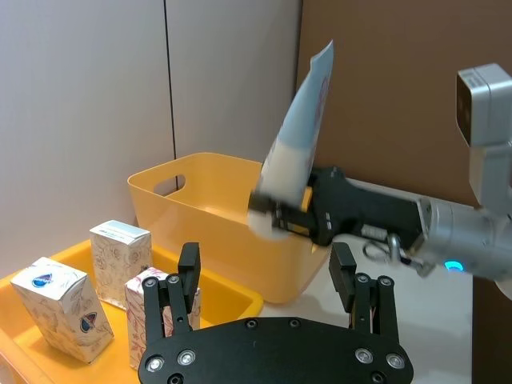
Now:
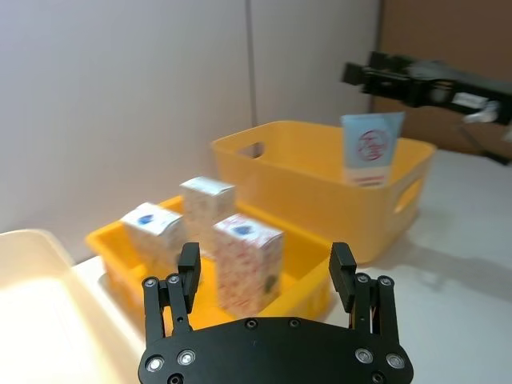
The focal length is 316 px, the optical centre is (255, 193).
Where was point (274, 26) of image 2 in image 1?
[195, 62]
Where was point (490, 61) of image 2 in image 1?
[388, 106]
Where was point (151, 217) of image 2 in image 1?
[49, 277]
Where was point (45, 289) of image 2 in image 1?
out of view
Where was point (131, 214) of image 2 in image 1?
[24, 273]
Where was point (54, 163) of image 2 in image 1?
out of view
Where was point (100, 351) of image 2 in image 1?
out of view
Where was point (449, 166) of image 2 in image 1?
hidden
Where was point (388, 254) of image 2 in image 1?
[306, 292]
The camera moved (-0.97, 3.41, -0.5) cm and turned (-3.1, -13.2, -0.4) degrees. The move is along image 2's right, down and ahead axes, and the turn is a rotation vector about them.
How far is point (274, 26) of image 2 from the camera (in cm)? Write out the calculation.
In image 1: (195, 62)
Lens distortion: small
Without the rotation = (195, 62) rotated by (3.1, 13.2, 0.4) degrees = (269, 44)
Shift in y = 44 - 26 = 18 px
Pixels from centre = 44 - 193 = -149 px
Depth = (focal length × move down - pixels from centre × move ahead) / shift = (316 × 3.41 - (-149) × (-0.5)) / 18 = (1077.56 - 74.5) / 18 = 1003.06 / 18 = 55.7 cm
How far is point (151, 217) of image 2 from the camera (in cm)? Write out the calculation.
In image 1: (49, 277)
Lens distortion: small
Without the rotation = (49, 277) rotated by (3.1, 13.2, 0.4) degrees = (142, 250)
Shift in y = 250 - 217 = 33 px
Pixels from centre = 250 - 193 = 57 px
Depth = (focal length × move down - pixels from centre × move ahead) / shift = (316 × 3.41 - 57 × (-0.5)) / 33 = (1077.56 - (-28.5)) / 33 = 1106.06 / 33 = 33.5 cm
